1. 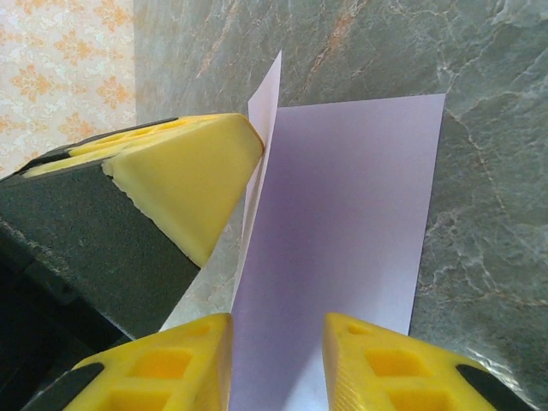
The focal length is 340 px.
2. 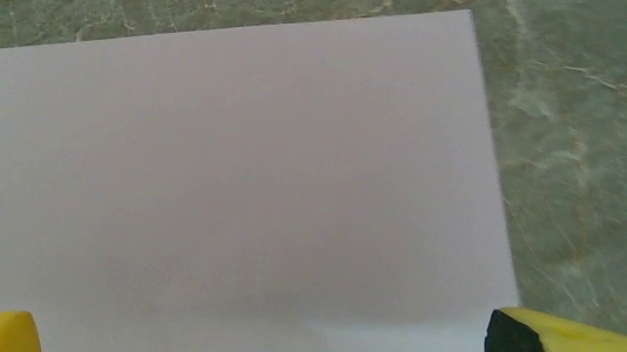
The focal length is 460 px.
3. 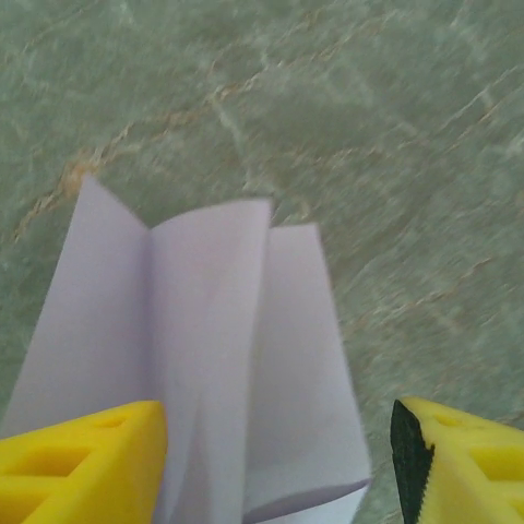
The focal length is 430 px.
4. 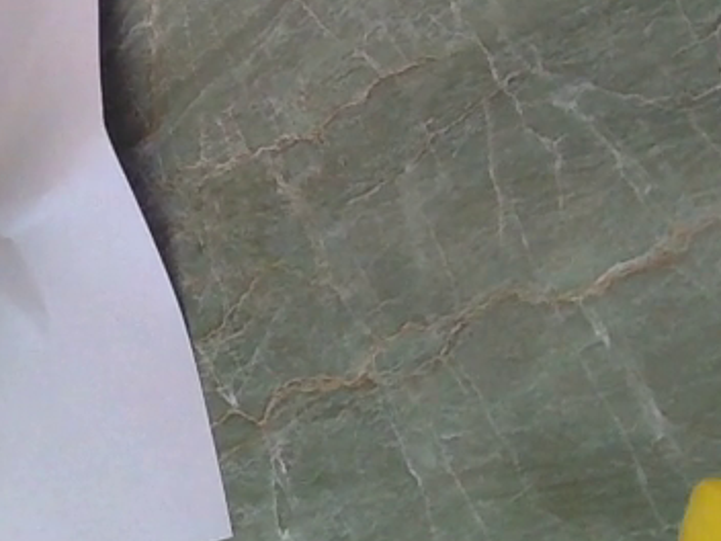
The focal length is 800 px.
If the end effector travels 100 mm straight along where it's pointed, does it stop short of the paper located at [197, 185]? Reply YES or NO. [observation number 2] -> NO
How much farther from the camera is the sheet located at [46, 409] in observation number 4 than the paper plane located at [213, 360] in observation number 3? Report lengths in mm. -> 75
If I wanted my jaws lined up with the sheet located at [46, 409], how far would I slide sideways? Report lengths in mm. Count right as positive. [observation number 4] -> -70
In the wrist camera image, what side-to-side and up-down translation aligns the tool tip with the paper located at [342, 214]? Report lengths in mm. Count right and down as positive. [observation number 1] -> (+26, -10)
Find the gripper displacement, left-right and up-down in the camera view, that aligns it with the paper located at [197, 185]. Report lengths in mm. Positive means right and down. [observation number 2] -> (-18, -3)
